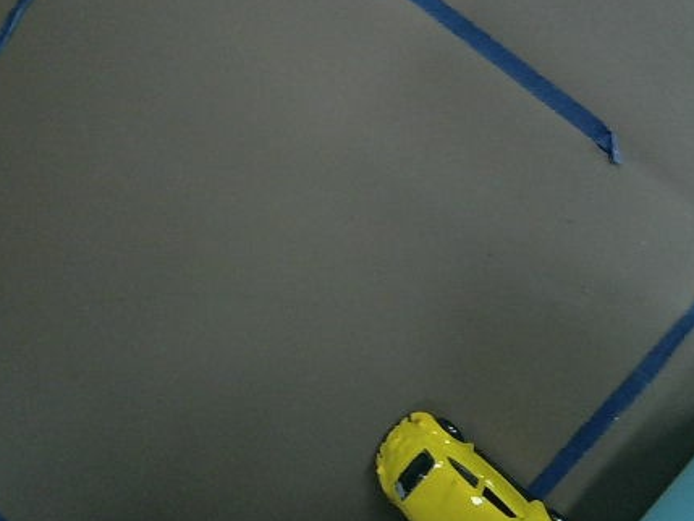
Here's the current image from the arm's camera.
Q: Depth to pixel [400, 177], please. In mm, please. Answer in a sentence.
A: In this image, the depth of pixel [400, 177] is roughly 385 millimeters.
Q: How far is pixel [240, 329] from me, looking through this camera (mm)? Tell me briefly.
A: The depth at pixel [240, 329] is 416 millimeters.
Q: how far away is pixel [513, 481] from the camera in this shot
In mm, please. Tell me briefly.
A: Pixel [513, 481] lies at roughly 375 millimeters from the camera.
